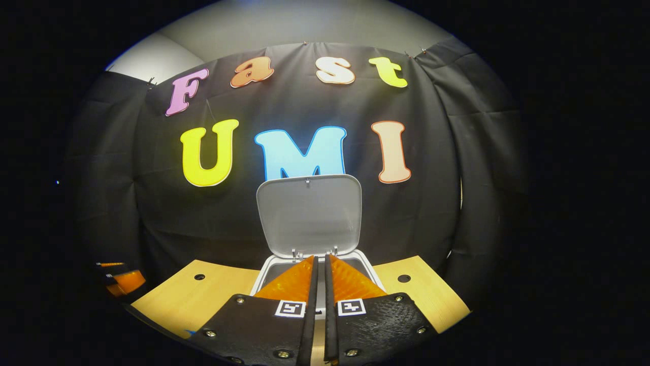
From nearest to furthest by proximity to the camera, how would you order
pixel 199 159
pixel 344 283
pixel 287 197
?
pixel 344 283 → pixel 287 197 → pixel 199 159

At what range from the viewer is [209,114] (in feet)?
1.754

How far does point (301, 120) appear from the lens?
57.4 cm

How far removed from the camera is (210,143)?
54.7cm

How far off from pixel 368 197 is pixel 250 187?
1.498ft

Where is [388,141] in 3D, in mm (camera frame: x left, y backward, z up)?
(-282, -605, 216)

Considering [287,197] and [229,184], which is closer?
[287,197]

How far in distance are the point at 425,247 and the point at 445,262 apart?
29.2 centimetres

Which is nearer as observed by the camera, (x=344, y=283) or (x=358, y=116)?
(x=344, y=283)

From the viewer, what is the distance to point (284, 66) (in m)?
0.547

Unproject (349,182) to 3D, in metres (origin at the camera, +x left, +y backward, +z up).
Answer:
(-0.053, -0.288, 0.011)

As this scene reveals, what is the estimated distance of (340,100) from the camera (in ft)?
1.904

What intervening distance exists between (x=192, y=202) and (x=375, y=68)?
3.722 feet

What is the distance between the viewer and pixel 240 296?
0.062 meters

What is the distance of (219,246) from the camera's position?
0.586 m

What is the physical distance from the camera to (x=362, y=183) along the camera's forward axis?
610 millimetres

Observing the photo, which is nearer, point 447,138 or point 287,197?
point 287,197

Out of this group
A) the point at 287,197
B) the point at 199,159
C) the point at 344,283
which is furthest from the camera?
the point at 199,159

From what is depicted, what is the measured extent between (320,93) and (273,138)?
28.7 cm

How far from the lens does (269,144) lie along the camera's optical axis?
0.564 m

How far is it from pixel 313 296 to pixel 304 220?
8.91 inches

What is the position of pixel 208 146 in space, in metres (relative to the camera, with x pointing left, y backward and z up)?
(0.463, -0.547, 0.196)

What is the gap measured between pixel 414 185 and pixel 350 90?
21.26 inches
